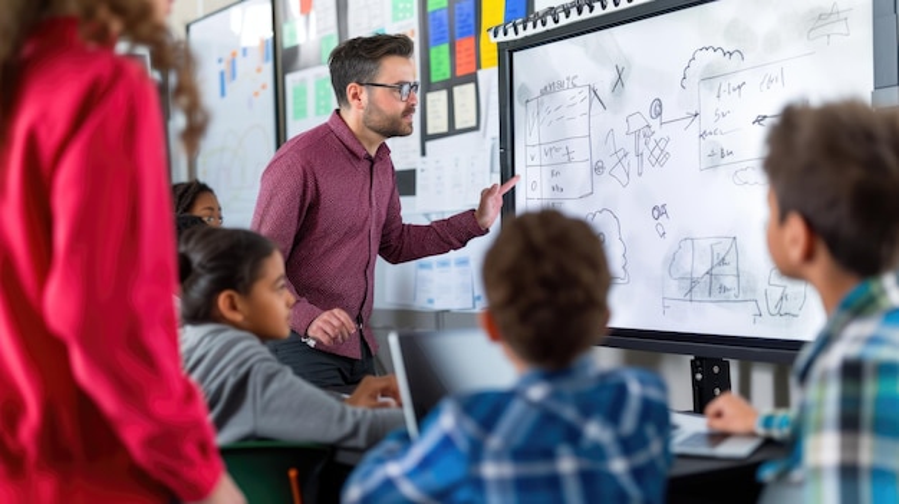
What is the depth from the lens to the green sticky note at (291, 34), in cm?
401.6
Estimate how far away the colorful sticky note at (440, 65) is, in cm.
319.1
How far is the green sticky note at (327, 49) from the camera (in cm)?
376.4
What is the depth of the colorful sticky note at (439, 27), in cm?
318.8
